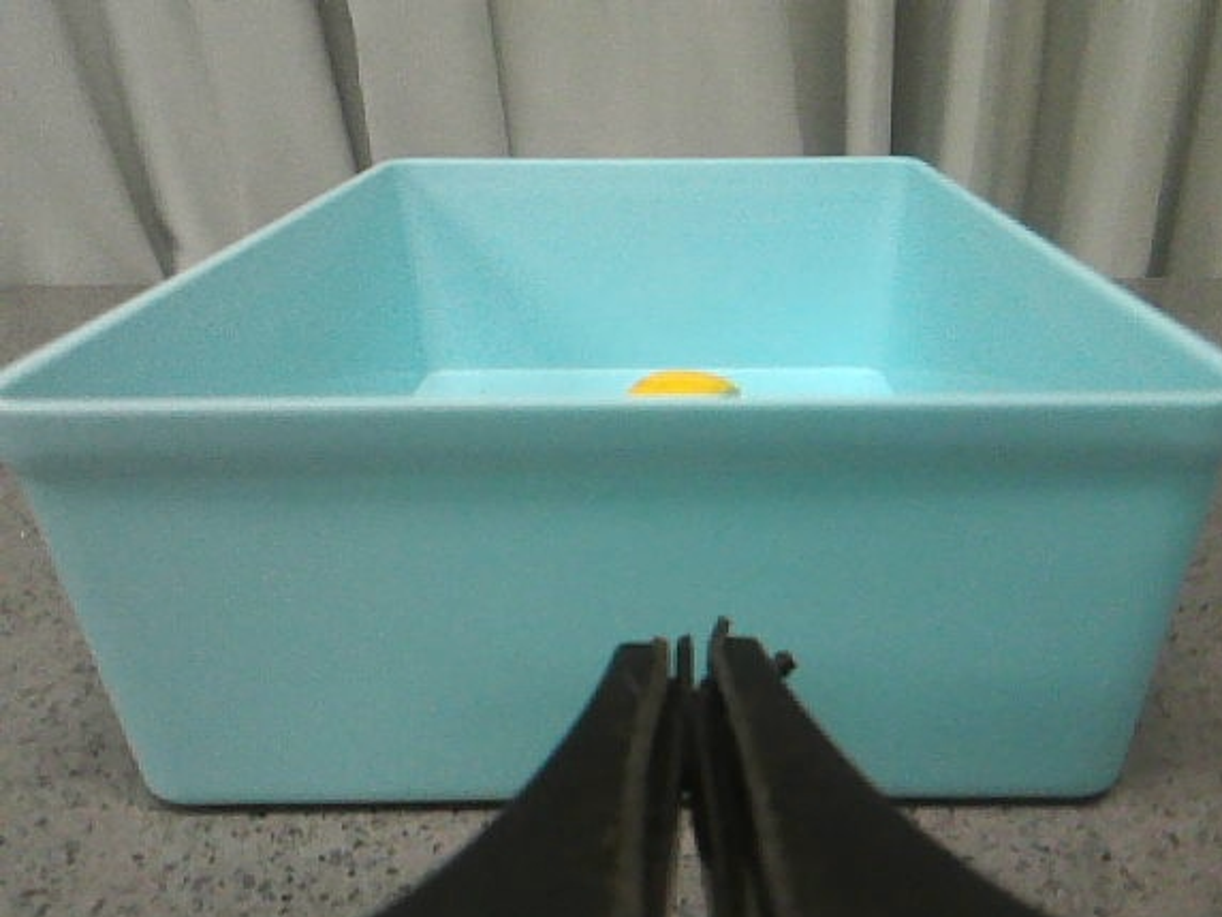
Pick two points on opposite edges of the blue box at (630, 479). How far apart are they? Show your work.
True size ~ 21.9 cm
Opposite edges: (22, 484), (1216, 475)
Size in the image = sqrt((1216 - 22)**2 + (484 - 475)**2) = 1194 px
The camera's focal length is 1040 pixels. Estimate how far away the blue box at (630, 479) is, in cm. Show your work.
Depth = focal length * true size / size in the image = 1040 * 21.9 / 1194 = 19.1 cm
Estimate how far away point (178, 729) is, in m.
0.22
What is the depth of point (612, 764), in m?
0.09
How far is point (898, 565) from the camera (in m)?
0.20
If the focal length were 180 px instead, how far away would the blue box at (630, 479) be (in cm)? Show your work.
Depth = focal length * true size / size in the image = 180 * 21.9 / 1194 = 3.3 cm
